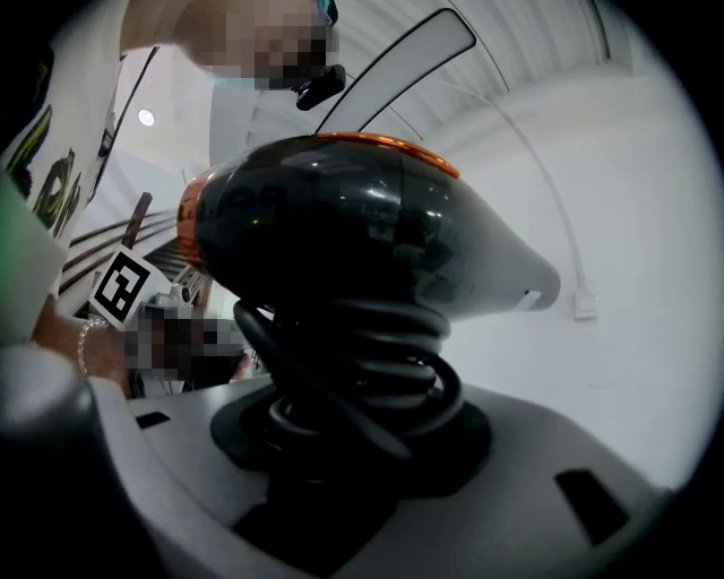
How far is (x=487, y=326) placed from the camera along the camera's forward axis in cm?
56.6

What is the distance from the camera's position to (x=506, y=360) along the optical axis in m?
0.48

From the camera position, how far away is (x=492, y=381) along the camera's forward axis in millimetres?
494

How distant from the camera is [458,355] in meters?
0.63

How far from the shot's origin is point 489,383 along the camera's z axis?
0.50 m

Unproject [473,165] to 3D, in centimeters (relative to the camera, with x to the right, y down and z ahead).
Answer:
(58.9, -64.2, 68.8)

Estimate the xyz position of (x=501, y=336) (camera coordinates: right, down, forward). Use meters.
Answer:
(0.517, 0.179, 0.513)

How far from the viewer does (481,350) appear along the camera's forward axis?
562 millimetres

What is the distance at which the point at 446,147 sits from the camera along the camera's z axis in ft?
2.74

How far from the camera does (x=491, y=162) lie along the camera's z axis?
608 millimetres

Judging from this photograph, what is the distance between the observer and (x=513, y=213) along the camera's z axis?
0.53m

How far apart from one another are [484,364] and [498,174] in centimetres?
84.1

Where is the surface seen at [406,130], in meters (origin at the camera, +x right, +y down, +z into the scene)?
(0.326, -1.126, 0.945)

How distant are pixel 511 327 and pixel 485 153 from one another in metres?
0.86
